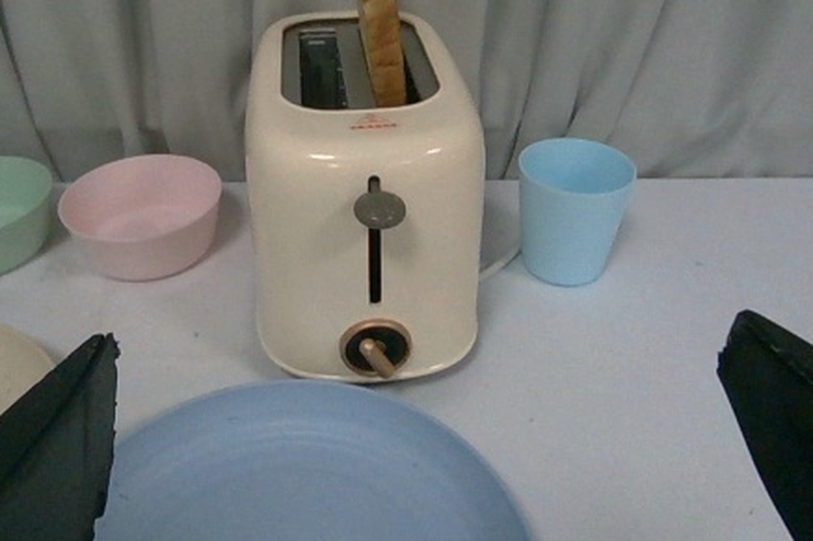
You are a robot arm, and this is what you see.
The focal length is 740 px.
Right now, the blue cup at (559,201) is forty centimetres from the gripper tips.
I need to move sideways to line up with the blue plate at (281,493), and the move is three centimetres to the left.
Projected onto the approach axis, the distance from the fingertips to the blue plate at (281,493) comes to sixteen centimetres.
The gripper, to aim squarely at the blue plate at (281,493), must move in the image down.
